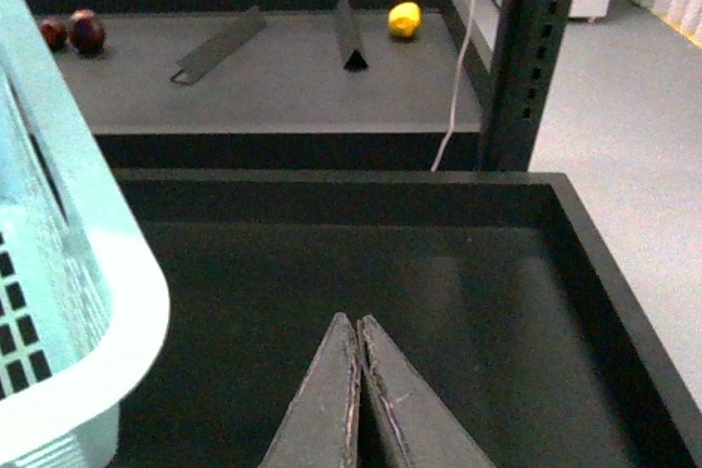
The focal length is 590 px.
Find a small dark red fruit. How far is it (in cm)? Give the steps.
Pixel: (88, 33)
Endpoints: (87, 9), (87, 55)
Apparent span = 55 - 9 = 46 px
Actual span ≈ 9.5 cm
Depth = focal length × actual span / apparent span = 590 × 9.5 / 46 = 121.8 cm
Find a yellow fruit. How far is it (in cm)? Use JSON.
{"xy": [405, 15], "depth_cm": 122.9}
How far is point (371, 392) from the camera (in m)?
0.081
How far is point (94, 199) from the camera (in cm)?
20.7
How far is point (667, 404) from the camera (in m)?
0.481
